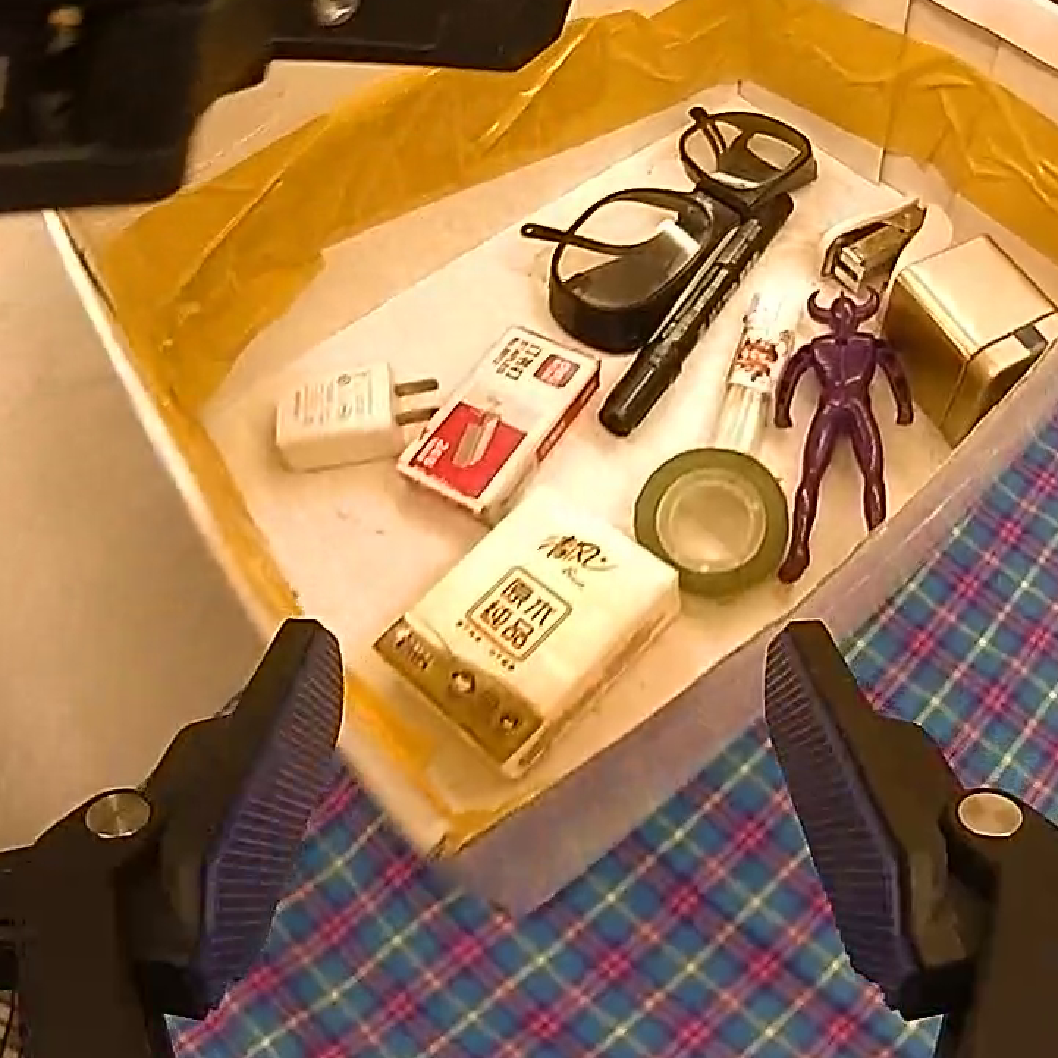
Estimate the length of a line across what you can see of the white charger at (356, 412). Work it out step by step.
Physical size ≈ 3.2 cm
Edge pixels: (349, 368), (365, 459)
Size in pixels = sqrt((365 - 349)^2 + (459 - 368)^2) = 92 px
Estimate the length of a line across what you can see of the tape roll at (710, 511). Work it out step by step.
Physical size ≈ 4.8 cm
Edge pixels: (665, 463), (769, 577)
Size in pixels = sqrt((769 - 665)^2 + (577 - 463)^2) = 154 px
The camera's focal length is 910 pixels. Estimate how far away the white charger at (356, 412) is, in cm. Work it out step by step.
Depth = focal length * physical size / size in pixels = 910 * 3.2 / 92 = 31.7 cm
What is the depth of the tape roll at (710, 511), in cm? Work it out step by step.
Depth = focal length * physical size / size in pixels = 910 * 4.8 / 154 = 28.4 cm
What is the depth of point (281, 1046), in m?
0.198
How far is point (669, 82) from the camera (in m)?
0.383
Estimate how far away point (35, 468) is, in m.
0.326
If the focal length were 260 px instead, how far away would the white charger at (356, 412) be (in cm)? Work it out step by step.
Depth = focal length * physical size / size in pixels = 260 * 3.2 / 92 = 9.0 cm
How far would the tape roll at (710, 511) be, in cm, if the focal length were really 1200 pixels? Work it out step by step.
Depth = focal length * physical size / size in pixels = 1200 * 4.8 / 154 = 37.4 cm
